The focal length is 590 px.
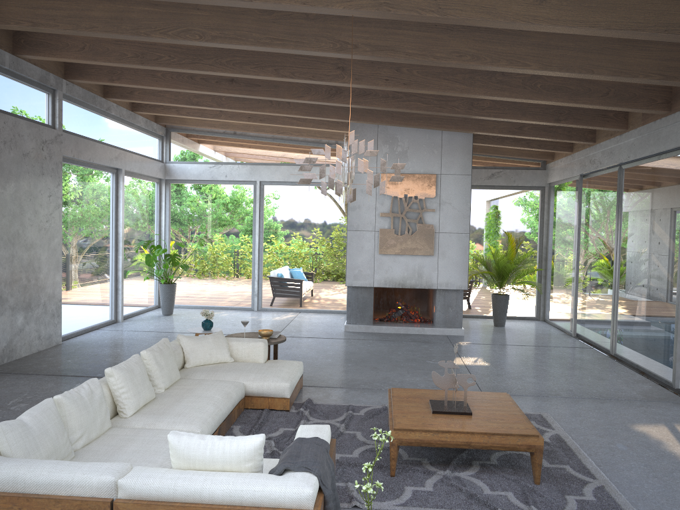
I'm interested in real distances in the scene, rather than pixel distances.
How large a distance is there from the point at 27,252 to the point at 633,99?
7574 millimetres

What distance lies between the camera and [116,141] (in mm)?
10173

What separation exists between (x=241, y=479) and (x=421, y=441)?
164 centimetres

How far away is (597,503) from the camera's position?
3.78 m

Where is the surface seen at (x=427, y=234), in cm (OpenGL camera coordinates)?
(145, 34, -979)

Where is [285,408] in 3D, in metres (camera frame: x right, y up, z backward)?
(-0.51, -1.43, -5.50)

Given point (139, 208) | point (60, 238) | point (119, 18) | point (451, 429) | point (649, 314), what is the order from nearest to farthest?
point (451, 429) < point (119, 18) < point (649, 314) < point (60, 238) < point (139, 208)

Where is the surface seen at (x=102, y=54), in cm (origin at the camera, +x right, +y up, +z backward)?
(-285, 241, -707)

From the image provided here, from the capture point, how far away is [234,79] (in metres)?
8.15

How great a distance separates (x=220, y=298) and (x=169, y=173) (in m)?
2.79

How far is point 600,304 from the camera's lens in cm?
905

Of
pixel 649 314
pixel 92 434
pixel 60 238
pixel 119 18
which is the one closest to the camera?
pixel 92 434

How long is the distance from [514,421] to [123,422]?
284cm

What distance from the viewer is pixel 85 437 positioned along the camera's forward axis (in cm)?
373

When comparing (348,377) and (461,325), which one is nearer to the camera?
(348,377)

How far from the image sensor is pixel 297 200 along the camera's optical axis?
1211cm

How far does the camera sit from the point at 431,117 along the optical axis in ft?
30.0

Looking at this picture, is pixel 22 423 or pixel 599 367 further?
pixel 599 367

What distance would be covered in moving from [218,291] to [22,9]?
7.20 metres

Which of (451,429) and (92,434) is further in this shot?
(451,429)

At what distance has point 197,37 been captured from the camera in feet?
19.0

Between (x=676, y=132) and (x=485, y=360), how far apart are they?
3.60 m

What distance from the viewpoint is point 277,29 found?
5.74 metres
